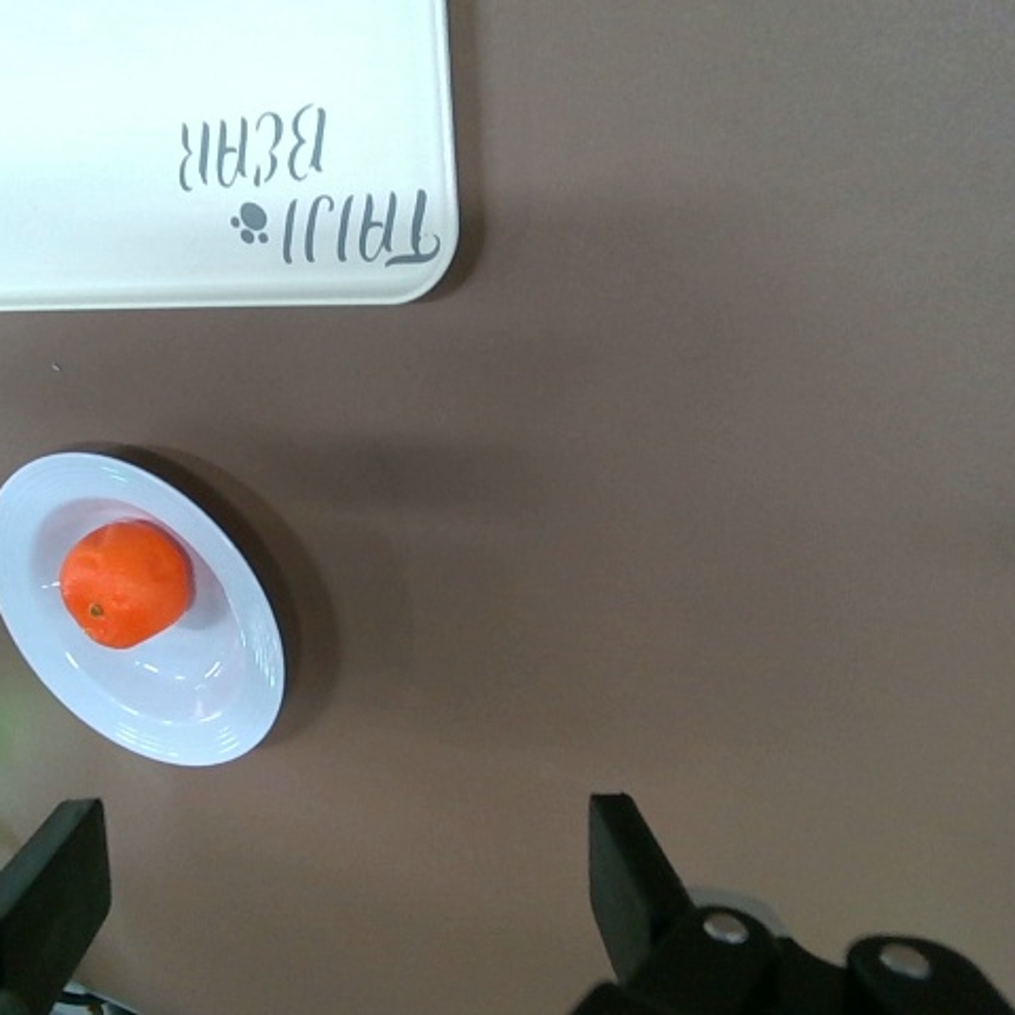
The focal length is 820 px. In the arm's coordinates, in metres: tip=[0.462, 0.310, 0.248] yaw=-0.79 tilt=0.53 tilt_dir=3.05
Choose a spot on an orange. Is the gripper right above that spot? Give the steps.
Orange: pixel (125, 576)
Where the gripper would land: (601, 422)
Gap right in the picture ≈ -0.247 m
Gap up in the picture ≈ -0.109 m
Picture right, in the arm's axes = (cos(yaw), sin(yaw)) = (cos(-0.79), sin(-0.79)) = (0.704, -0.710)
Picture up, in the arm's axes = (-sin(yaw), cos(yaw)) = (0.710, 0.704)
Move = gap right · picture right + gap up · picture up = -0.247 · (0.704, -0.710) + (-0.109) · (0.710, 0.704) = (-0.251, 0.099) m
Goal = tip + move = (0.462, 0.310) + (-0.251, 0.099) = (0.211, 0.409) m
Distance to move = √((-0.251)² + 0.099²) = 0.270 m
Lined up (within 0.02 m)? 0.270 ≥ 0.02, so no
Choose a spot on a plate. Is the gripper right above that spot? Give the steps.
Plate: pixel (191, 696)
Where the gripper would land: (601, 422)
Gap right in the picture ≈ -0.241 m
Gap up in the picture ≈ -0.215 m
Picture right, in the arm's axes = (cos(yaw), sin(yaw)) = (cos(-0.79), sin(-0.79)) = (0.704, -0.710)
Picture up, in the arm's axes = (-sin(yaw), cos(yaw)) = (0.710, 0.704)
Move = gap right · picture right + gap up · picture up = -0.241 · (0.704, -0.710) + (-0.215) · (0.710, 0.704) = (-0.322, 0.020) m
Goal = tip + move = (0.462, 0.310) + (-0.322, 0.020) = (0.140, 0.330) m
Distance to move = √((-0.322)² + 0.020²) = 0.323 m
Lined up (within 0.02 m)? 0.323 ≥ 0.02, so no
